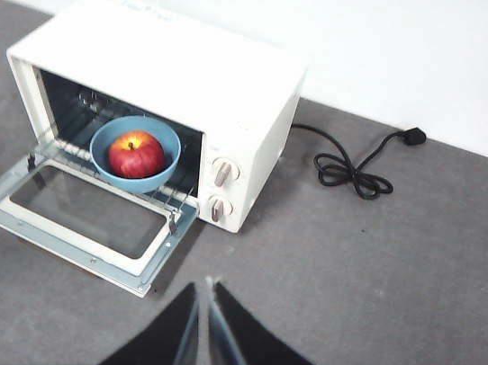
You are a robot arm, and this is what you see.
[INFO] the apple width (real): 7.0 cm
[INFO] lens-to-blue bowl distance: 55.9 cm
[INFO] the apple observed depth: 51.7 cm
